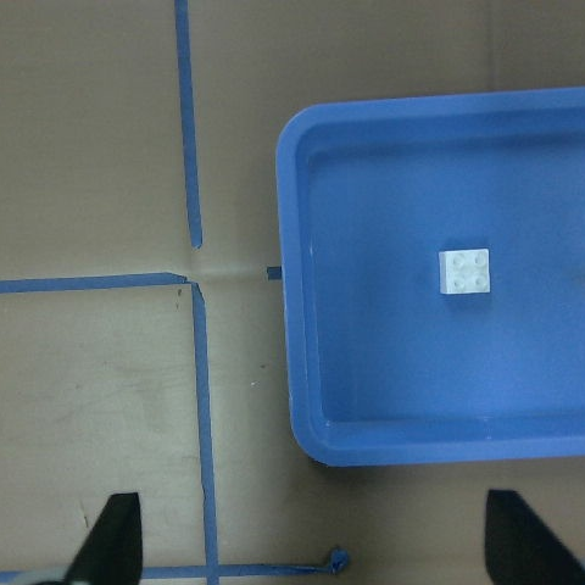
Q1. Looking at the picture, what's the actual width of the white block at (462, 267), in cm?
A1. Roughly 3.7 centimeters

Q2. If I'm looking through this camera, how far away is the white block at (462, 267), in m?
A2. Roughly 0.446 meters

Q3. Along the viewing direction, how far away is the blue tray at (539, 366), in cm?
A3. Roughly 45.3 centimeters

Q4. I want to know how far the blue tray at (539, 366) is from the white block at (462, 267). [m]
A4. Roughly 0.102 meters

